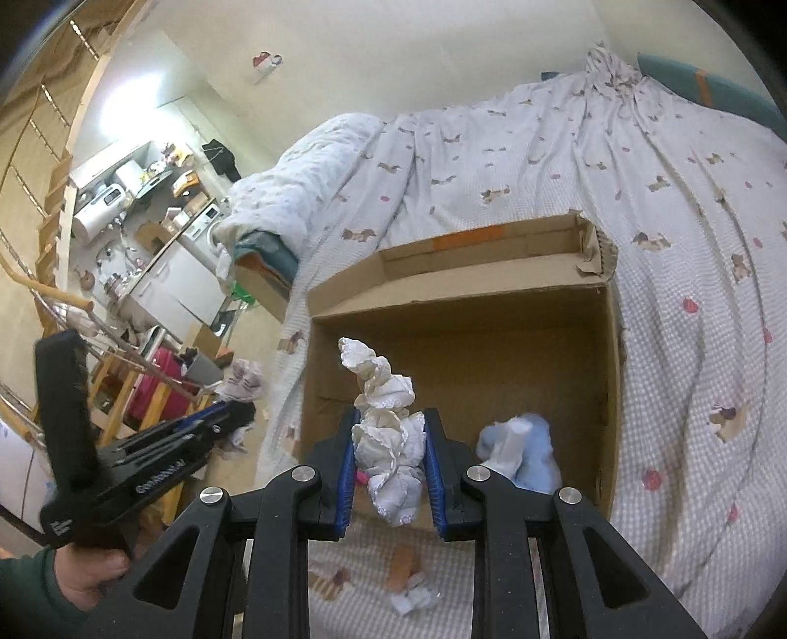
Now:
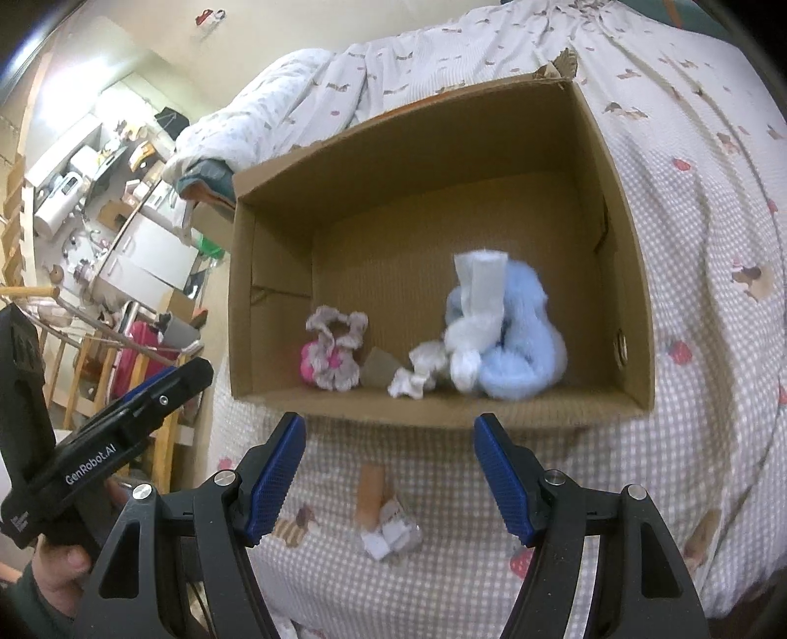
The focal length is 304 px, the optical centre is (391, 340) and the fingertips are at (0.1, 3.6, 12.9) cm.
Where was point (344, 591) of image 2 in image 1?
[370, 636]
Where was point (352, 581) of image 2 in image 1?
[378, 629]
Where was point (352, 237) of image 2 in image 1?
[404, 360]
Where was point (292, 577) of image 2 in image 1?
[325, 623]
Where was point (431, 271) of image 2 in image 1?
[468, 403]
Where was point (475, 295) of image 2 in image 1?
[505, 451]
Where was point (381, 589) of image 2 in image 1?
[401, 636]
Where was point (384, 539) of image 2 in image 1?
[409, 600]
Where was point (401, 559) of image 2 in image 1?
[420, 615]
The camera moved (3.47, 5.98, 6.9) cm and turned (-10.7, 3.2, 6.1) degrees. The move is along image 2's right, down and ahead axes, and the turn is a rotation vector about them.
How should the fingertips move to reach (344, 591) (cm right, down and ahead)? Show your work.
Same point in image 1: (370, 636)
Lens distortion: too large to triangulate
Depth by eye: about 18.0 cm
Right of the camera: about -3.8 cm
Down from the camera: about 20.3 cm
Offset = (right, down, depth) - fingertips = (-3.8, 20.3, 18.0) - (0.1, 3.6, 12.9) = (-3.9, 16.7, 5.1) cm
Would the fingertips close on that exact spot? no
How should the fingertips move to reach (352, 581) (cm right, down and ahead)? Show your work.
Same point in image 1: (378, 629)
Lens distortion: too large to triangulate
Depth by eye: about 18.4 cm
Right of the camera: about -3.1 cm
Down from the camera: about 19.3 cm
Offset = (right, down, depth) - fingertips = (-3.1, 19.3, 18.4) - (0.1, 3.6, 12.9) = (-3.2, 15.7, 5.5) cm
Would the fingertips close on that exact spot? no
